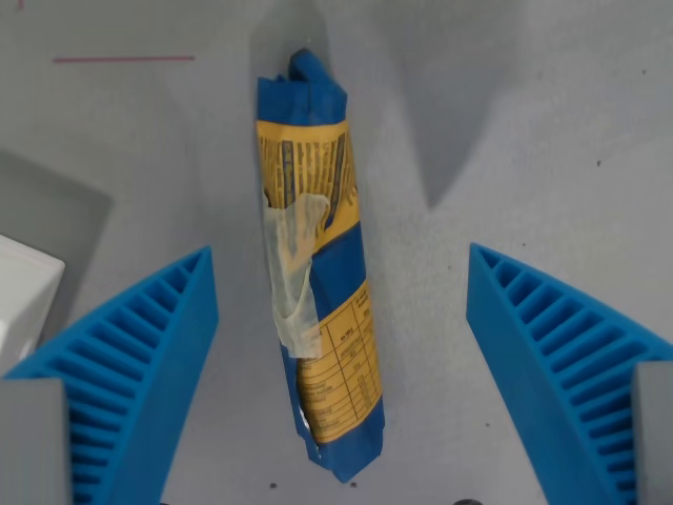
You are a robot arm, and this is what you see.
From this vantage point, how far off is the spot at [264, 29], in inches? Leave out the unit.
8.0

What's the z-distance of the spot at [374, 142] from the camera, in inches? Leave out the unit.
8.7

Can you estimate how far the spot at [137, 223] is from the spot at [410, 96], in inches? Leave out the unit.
4.2

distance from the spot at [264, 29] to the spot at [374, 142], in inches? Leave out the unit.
2.0

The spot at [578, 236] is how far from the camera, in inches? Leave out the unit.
9.3

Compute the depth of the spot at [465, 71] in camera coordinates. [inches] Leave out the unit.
8.3

